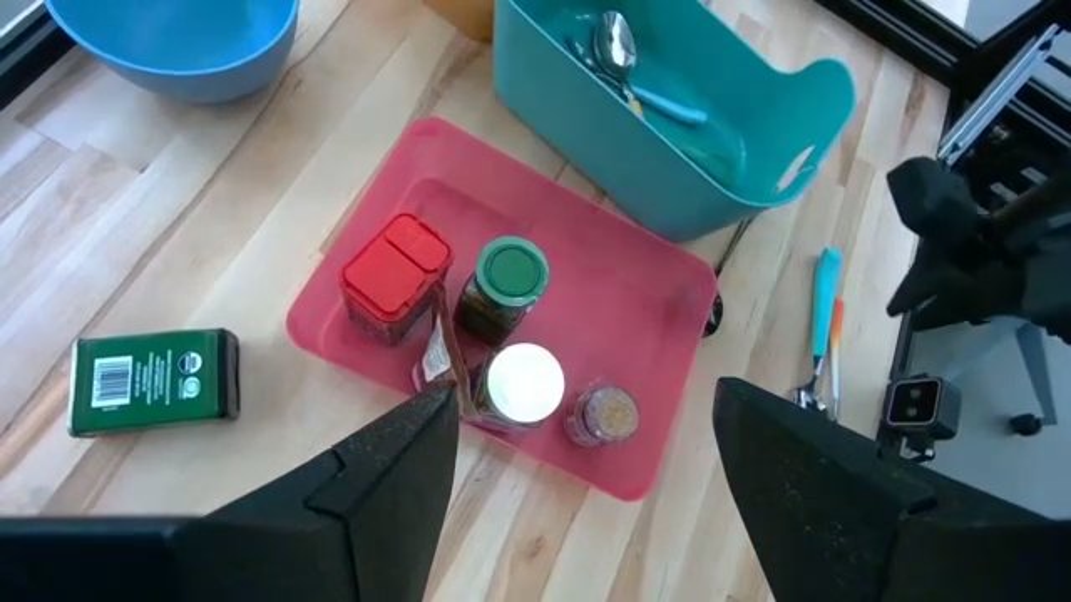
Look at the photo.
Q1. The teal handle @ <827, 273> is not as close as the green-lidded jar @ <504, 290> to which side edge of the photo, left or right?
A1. left

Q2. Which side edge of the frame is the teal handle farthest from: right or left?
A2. left

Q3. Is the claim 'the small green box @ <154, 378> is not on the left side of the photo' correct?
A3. no

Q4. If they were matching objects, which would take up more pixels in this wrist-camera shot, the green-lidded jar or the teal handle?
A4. the green-lidded jar

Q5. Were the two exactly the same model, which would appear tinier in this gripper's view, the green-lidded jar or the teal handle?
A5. the teal handle

